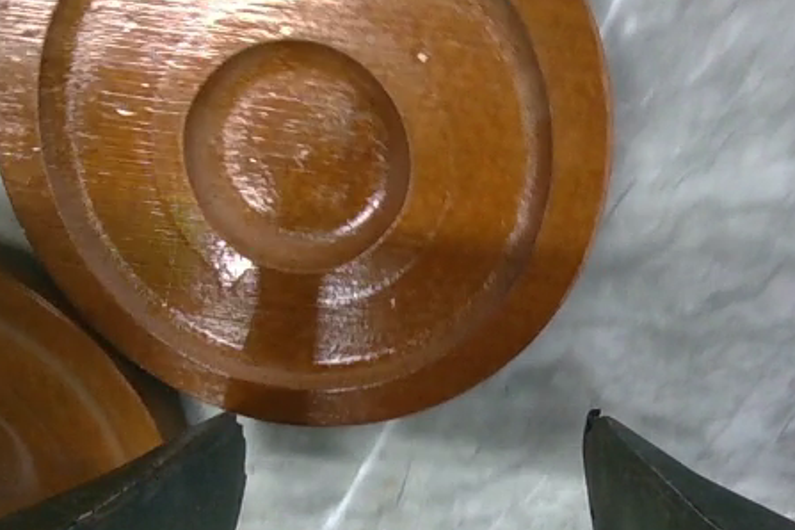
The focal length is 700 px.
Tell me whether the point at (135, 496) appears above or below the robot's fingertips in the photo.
Below.

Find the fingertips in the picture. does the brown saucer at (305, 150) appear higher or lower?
Higher.

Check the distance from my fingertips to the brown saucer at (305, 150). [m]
Roughly 0.061 meters.

